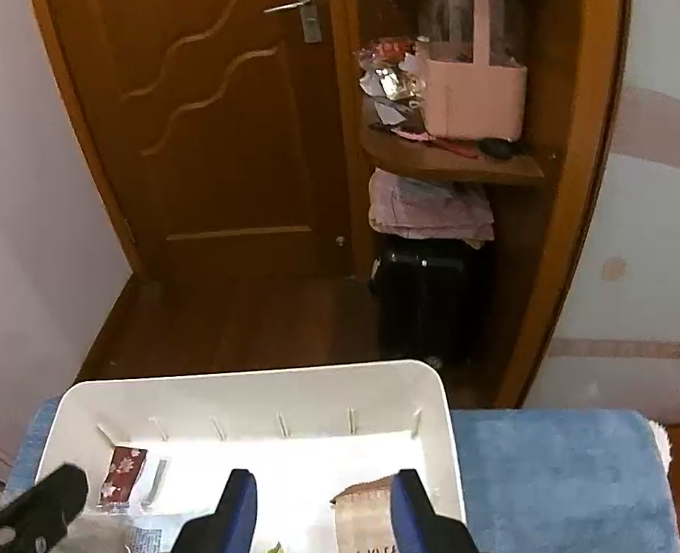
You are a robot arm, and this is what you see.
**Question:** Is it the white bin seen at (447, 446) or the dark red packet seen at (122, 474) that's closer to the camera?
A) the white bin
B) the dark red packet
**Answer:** A

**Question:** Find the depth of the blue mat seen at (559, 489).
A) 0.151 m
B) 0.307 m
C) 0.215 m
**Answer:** B

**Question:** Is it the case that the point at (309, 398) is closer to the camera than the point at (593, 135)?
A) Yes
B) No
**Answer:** A

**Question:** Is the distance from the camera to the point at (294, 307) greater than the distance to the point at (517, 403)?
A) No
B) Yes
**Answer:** B

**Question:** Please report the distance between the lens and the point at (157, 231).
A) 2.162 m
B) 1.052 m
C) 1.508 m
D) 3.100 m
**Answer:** C

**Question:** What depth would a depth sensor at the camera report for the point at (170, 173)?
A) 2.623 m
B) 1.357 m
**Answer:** B

